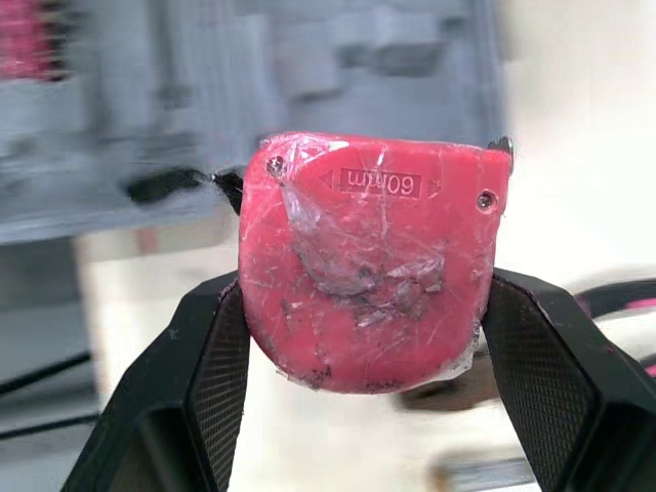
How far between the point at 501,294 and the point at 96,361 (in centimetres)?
17.3

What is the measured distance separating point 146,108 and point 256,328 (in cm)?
12.6

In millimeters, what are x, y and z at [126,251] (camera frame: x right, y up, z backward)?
(-90, -2, -177)

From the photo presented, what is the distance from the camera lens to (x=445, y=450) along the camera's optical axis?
19.2cm

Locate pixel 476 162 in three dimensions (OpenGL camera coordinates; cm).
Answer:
(3.0, 1.7, -8.2)

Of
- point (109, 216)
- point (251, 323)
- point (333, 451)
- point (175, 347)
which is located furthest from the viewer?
point (333, 451)

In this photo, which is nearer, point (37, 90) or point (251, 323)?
point (251, 323)

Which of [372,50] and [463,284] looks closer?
[463,284]

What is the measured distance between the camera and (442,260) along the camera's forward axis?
84 millimetres

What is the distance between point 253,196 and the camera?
8.5cm

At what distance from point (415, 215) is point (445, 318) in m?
0.02

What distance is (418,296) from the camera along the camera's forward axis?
85mm

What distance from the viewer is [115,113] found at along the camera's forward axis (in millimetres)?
167

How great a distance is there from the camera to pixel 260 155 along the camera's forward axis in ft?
0.28

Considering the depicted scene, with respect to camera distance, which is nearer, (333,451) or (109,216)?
(109,216)

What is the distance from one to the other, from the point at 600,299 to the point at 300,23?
189 millimetres

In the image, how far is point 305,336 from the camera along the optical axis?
8.7 cm

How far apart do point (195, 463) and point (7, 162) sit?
0.17 metres

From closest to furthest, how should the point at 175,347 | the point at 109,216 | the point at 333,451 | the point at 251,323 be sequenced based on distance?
1. the point at 175,347
2. the point at 251,323
3. the point at 109,216
4. the point at 333,451

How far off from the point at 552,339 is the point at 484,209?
29 millimetres

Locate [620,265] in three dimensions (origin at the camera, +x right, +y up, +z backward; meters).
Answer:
(0.146, -0.010, -0.200)

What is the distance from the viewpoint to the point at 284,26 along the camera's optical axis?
6.93 inches

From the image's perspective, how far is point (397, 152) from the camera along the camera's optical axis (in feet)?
0.27
